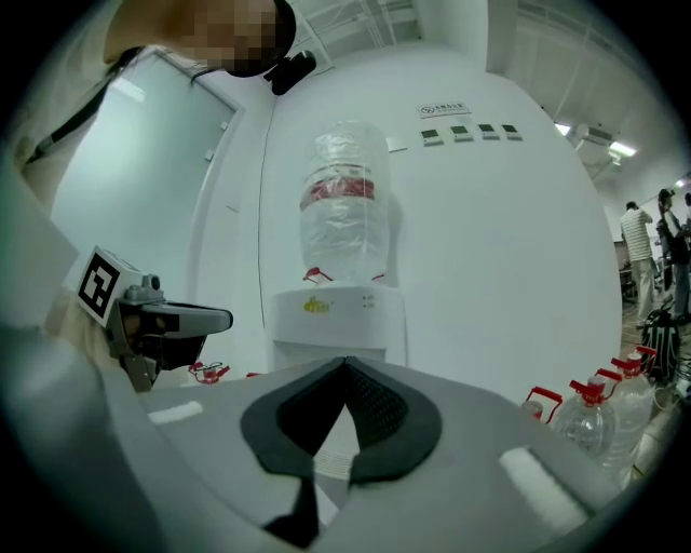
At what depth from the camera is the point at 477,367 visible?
39.9cm

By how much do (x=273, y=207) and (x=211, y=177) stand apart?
51.2cm

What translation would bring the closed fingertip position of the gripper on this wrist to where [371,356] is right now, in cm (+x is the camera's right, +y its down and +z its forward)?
(5.4, 9.1, 16.4)

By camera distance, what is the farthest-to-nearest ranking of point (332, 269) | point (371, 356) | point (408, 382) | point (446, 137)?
point (446, 137) → point (332, 269) → point (371, 356) → point (408, 382)

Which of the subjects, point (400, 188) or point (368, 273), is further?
point (400, 188)

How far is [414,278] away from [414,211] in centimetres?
24.3

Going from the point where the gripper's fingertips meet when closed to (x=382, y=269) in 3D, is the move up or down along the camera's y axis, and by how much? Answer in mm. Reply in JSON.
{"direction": "up", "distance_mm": 69}

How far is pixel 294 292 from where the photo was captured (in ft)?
1.074

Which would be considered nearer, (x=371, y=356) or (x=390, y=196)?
(x=371, y=356)

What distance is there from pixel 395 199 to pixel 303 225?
37.4 centimetres

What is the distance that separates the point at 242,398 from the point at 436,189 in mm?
703

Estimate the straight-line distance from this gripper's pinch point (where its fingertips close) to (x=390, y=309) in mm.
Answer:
173

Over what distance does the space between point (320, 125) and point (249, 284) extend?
102.7 centimetres

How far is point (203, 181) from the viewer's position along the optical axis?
2.395 feet

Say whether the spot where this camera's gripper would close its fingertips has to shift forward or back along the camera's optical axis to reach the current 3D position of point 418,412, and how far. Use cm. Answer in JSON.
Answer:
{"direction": "back", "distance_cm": 6.2}

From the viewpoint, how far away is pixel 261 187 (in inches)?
34.79

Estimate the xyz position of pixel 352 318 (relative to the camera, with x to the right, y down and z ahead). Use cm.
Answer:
(1.2, 7.3, 27.4)

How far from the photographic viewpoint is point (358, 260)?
1.171 feet

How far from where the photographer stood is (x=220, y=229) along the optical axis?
0.826 m

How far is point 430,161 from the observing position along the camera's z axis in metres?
0.535

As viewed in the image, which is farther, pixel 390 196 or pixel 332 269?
pixel 390 196

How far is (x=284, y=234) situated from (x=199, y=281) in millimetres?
530

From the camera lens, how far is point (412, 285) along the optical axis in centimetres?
51.8

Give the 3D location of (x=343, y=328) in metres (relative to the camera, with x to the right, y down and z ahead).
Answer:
(-0.003, 0.094, 0.277)

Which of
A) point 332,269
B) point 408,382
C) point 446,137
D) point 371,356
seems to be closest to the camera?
point 408,382

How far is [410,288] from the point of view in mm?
519

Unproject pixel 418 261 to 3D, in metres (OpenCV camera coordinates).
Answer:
(0.244, -0.045, 0.521)
